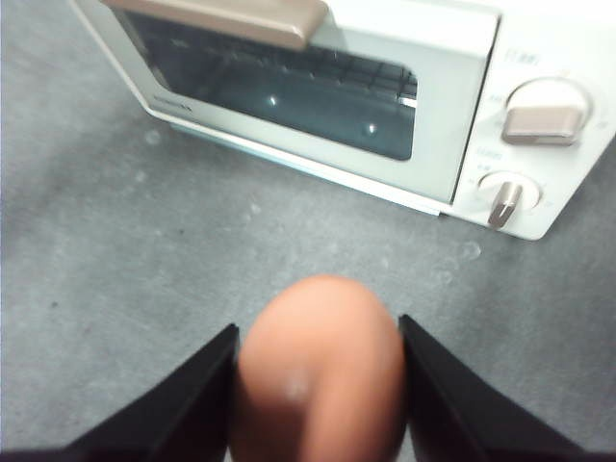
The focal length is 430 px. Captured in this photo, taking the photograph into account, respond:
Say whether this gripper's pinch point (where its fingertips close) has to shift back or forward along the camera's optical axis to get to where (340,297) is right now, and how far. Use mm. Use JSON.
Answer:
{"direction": "back", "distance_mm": 21}

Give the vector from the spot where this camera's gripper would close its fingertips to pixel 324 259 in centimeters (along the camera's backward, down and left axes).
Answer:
(-23.6, -0.5, -0.7)

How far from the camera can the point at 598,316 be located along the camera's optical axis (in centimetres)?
30.9

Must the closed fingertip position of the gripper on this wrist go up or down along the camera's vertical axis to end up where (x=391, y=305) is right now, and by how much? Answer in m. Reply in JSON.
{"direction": "down", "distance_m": 0.029}

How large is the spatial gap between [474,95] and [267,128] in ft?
0.586

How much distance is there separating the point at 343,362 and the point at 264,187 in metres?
0.320

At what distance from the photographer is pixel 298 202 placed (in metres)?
0.388

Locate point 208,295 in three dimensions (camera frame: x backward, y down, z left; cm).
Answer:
(-35.9, 5.5, 8.9)

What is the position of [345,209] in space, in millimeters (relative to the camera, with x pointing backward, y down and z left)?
(-378, -18, -26)

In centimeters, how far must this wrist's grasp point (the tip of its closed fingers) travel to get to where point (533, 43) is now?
15.4

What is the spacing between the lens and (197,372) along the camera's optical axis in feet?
0.299

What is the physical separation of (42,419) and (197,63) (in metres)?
0.327

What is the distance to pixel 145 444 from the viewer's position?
0.068 m

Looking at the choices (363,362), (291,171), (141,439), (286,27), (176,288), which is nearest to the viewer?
(141,439)

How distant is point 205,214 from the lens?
0.396m

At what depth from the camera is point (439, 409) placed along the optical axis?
83mm

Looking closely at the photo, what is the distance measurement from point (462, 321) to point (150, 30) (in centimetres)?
32.7

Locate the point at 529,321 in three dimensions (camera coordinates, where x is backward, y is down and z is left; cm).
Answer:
(-31.4, 6.7, -15.4)

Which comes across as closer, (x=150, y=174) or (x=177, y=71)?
(x=177, y=71)

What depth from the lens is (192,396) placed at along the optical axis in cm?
8.2

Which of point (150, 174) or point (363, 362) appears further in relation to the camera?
point (150, 174)

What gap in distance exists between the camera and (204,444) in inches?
3.50

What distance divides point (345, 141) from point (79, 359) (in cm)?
27.3

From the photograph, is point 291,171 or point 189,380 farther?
point 291,171

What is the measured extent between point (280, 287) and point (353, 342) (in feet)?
0.863

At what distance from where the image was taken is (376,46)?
0.224 meters

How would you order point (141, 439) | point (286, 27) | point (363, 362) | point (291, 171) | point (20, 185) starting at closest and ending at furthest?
point (141, 439) < point (363, 362) < point (286, 27) < point (291, 171) < point (20, 185)
